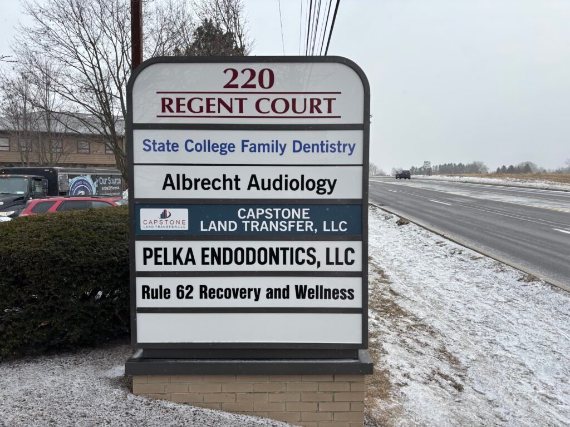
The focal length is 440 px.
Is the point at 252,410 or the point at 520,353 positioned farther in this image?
the point at 520,353

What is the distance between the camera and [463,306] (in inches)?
279

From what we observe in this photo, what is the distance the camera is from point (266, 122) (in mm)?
3496

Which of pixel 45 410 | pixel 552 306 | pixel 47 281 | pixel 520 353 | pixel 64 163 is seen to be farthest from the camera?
pixel 64 163

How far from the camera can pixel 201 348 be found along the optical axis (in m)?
3.54

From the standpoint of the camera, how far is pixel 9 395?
3.40m

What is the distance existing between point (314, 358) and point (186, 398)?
107 cm

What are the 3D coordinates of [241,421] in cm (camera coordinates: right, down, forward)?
(-34, 160, 335)

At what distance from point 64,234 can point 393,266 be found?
734cm

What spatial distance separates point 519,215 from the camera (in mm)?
19672

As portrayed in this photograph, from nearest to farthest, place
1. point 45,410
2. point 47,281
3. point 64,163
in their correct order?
1. point 45,410
2. point 47,281
3. point 64,163

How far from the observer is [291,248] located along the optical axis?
3.52 metres

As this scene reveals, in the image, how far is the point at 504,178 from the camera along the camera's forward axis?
53.6m

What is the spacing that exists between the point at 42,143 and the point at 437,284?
39.1 metres

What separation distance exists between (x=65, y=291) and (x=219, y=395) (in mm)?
1706

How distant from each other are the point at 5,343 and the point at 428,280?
7.17 meters

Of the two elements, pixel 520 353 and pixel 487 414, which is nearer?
pixel 487 414

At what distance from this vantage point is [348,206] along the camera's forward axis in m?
3.48

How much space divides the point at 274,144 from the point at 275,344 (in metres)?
1.62

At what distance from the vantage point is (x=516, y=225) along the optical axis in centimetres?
1661

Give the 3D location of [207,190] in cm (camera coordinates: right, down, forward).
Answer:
(-63, -19, 350)

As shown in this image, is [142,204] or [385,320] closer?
[142,204]

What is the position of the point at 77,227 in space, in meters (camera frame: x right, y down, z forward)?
(-2.13, 0.15, 4.47)
